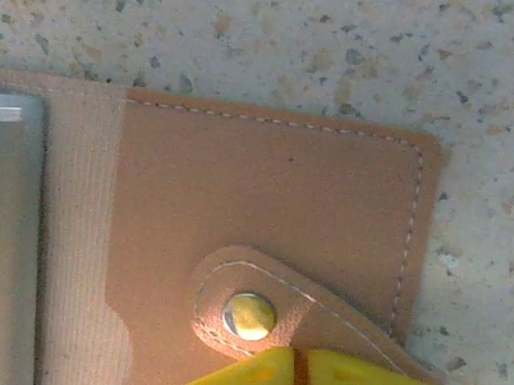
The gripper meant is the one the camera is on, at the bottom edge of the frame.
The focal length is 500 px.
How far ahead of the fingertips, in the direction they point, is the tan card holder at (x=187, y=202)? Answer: 2.0 centimeters
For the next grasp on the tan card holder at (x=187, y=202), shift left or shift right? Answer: left
